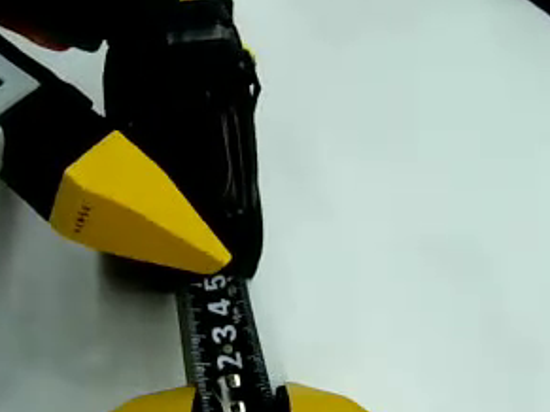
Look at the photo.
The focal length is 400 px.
Quick one: the point at (x=392, y=82) or the blade at (x=223, y=343), which is farther out from the camera? Answer in a sentence.
The point at (x=392, y=82) is further.
From this vantage point, how far off is the point at (x=80, y=295) (cm)? Tell me briefly.
Roughly 15.5 cm from the viewpoint.
Depth check: which is nearer the camera, the point at (x=271, y=112) or the point at (x=401, y=218)? Answer in a sentence.
The point at (x=401, y=218) is nearer.
whether the point at (x=225, y=191) is farther from the viewer than the point at (x=475, y=127)
Nope.
